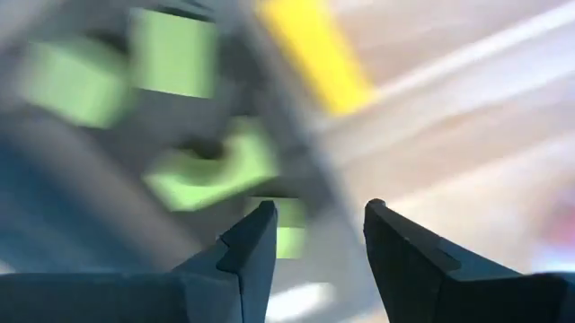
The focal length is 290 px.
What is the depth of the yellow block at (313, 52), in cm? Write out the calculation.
Physical size ≈ 3.0 cm
Endpoints: (294, 65), (341, 35)
Apparent size = √((341 − 294)² + (65 − 35)²) = 56 px
Distance from the camera = focal length × physical size / apparent size = 290 × 3.0 / 56 = 15.5 cm
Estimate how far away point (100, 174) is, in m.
0.192
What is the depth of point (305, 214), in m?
0.223
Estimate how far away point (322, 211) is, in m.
0.223
